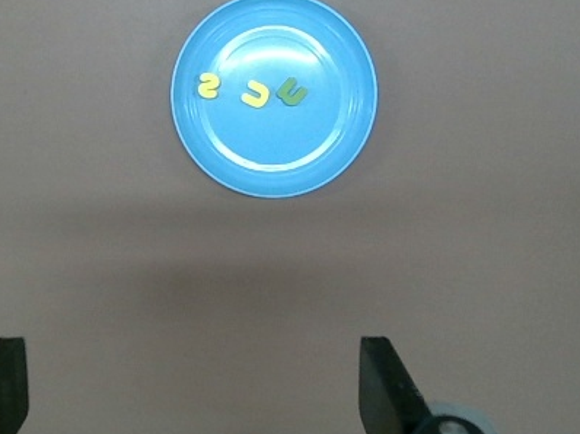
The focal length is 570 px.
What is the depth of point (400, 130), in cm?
56.6
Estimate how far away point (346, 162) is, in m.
0.545
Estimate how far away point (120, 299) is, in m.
0.581
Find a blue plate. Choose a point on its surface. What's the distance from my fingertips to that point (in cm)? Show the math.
Where the fingertips would meet: pixel (194, 349), depth ≈ 16.4 cm
Blue plate: pixel (276, 85), depth ≈ 55.7 cm
Forward = object depth - fingertip depth = 55.7 - 16.4 = 39.3 cm
Right of the fingertips ≈ 5.5 cm
Down from the fingertips ≈ -11.2 cm
Distance = sqrt(forward^2 + right^2 + down^2) = sqrt(39.3^2 + 5.5^2 + (-11.2)^2) = 41.2 cm
